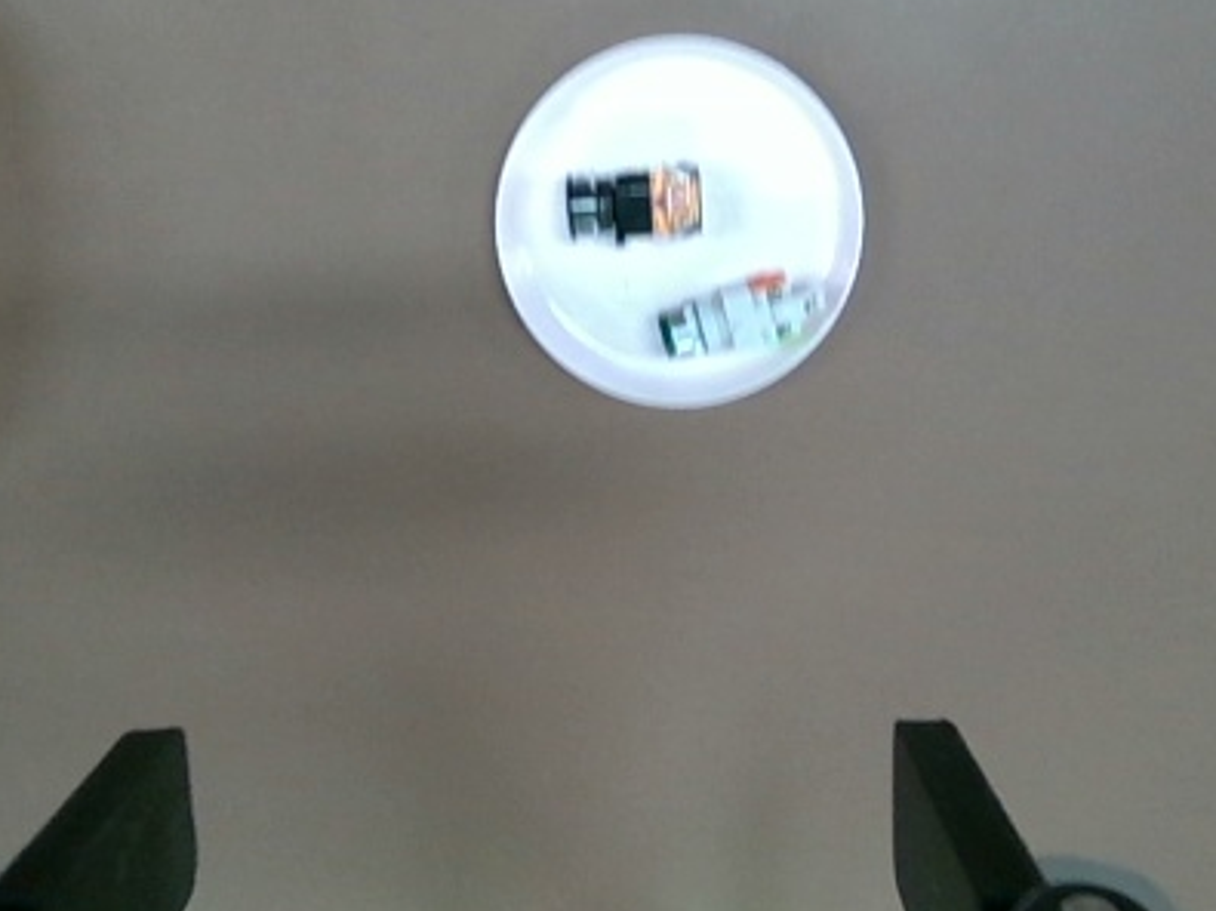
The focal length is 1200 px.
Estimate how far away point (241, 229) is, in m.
0.626
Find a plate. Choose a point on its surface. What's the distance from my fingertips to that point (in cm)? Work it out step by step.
Where the fingertips would meet: pixel (540, 746), depth ≈ 16.4 cm
Plate: pixel (663, 100), depth ≈ 60.2 cm
Ahead = object depth - fingertip depth = 60.2 - 16.4 = 43.8 cm
Right of the fingertips ≈ 3.3 cm
Down from the fingertips ≈ -16.7 cm
Straight-line distance = sqrt(ahead^2 + right^2 + down^2) = sqrt(43.8^2 + 3.3^2 + (-16.7)^2) = 47.0 cm
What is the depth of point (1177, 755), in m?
0.659
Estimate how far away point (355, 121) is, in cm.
61.3
